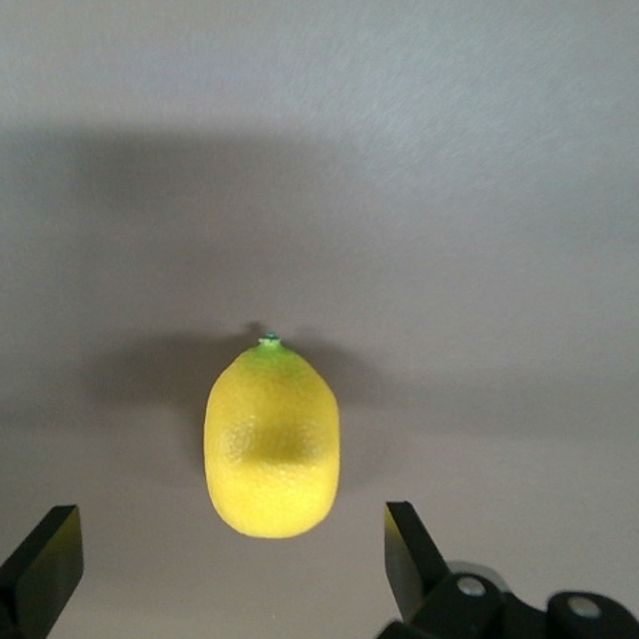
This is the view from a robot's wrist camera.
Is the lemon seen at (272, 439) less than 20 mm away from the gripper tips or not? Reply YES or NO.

NO

